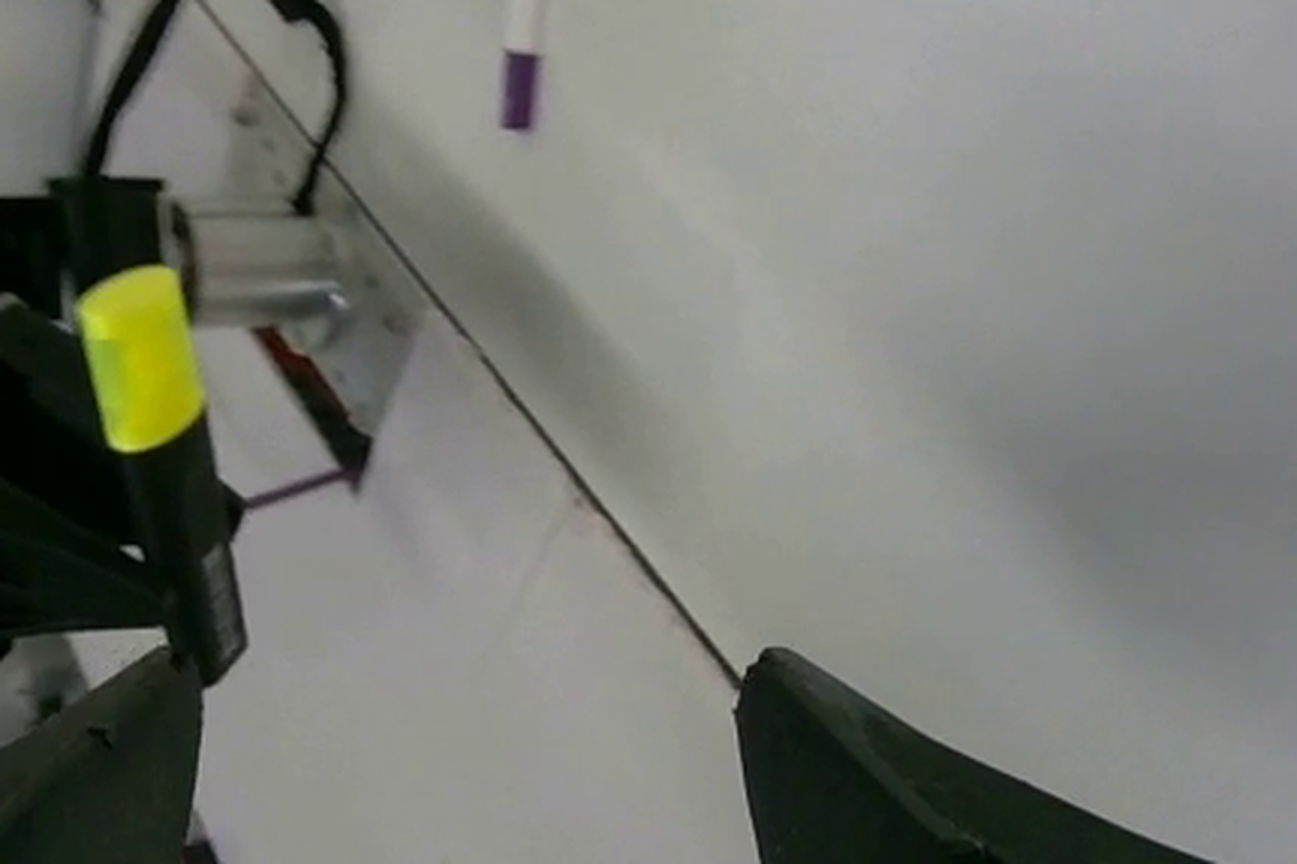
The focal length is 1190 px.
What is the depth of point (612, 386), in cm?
46.5
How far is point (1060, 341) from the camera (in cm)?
32.0
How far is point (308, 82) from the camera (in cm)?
60.2
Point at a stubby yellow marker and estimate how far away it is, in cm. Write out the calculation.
Pixel: (139, 341)
Endpoints: (130, 484), (215, 465)
Span in pixels = sqrt((215 - 130)^2 + (484 - 465)^2) = 87 px
Physical span ≈ 1.9 cm
Depth = focal length * physical span / span in pixels = 1190 * 1.9 / 87 = 26.0 cm
